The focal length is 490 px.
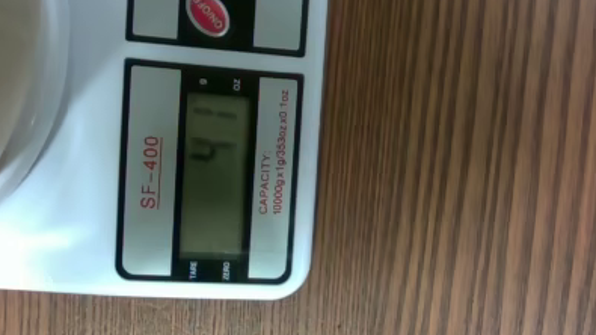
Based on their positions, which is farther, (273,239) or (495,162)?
(495,162)

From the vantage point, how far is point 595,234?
18.6 cm

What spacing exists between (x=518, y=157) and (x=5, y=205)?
0.174 m

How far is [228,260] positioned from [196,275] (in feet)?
0.036

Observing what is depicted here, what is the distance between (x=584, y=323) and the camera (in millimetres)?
186

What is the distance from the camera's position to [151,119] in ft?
0.489

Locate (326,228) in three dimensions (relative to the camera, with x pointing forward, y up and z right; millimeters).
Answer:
(176, -22, 10)

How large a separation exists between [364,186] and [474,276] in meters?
0.053

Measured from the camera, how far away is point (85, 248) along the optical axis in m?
0.146

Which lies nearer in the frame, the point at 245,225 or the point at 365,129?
the point at 245,225

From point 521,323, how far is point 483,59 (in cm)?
9.8

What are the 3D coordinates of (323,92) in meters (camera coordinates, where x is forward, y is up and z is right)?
(0.175, 0.026, 0.009)

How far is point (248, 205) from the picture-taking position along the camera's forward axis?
0.509 ft

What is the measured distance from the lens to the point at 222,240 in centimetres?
15.3

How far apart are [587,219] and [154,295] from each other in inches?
6.19

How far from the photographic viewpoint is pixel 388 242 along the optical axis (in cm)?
17.8

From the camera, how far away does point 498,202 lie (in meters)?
0.182

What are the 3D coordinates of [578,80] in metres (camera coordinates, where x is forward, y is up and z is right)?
(0.185, 0.031, 0.100)

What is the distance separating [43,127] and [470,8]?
14.8 cm

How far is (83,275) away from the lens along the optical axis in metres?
0.146

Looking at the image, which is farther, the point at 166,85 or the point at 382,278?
the point at 382,278
